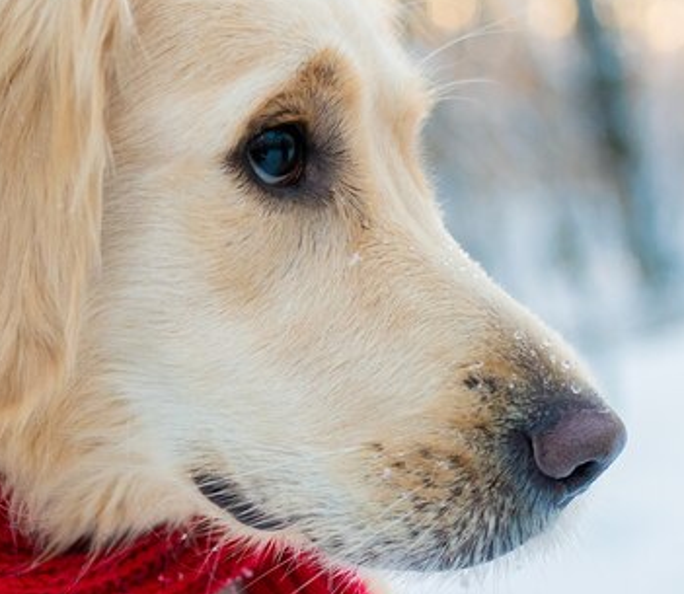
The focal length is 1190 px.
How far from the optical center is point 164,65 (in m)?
1.87

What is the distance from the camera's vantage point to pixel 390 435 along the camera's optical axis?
1.73 m

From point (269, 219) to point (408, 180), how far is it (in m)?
0.33

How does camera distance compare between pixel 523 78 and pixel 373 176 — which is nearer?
pixel 373 176

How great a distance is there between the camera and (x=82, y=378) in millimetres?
1867

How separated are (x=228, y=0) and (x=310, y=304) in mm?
497

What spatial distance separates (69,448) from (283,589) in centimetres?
43

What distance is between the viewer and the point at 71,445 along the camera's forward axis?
74.5 inches

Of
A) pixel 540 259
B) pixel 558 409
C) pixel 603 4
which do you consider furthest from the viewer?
pixel 540 259

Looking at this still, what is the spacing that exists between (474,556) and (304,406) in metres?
0.33

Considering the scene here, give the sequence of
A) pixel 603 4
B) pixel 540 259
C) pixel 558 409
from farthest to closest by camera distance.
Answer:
pixel 540 259
pixel 603 4
pixel 558 409

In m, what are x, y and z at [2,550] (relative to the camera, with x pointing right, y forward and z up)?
(-0.51, 1.87, -0.39)

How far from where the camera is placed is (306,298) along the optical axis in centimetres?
181

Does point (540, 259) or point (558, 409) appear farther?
point (540, 259)

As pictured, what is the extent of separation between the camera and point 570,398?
5.62 feet

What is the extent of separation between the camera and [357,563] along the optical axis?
5.80 feet

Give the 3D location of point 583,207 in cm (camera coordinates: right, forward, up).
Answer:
(304, 1484, 113)

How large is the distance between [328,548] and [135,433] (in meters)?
0.35

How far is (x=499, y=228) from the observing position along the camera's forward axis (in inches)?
595

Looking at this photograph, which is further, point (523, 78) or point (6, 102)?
point (523, 78)

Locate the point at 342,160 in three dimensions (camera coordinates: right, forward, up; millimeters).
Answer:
(1, 1917, 218)

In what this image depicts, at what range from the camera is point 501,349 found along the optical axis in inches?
69.4

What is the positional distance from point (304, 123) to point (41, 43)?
403 mm
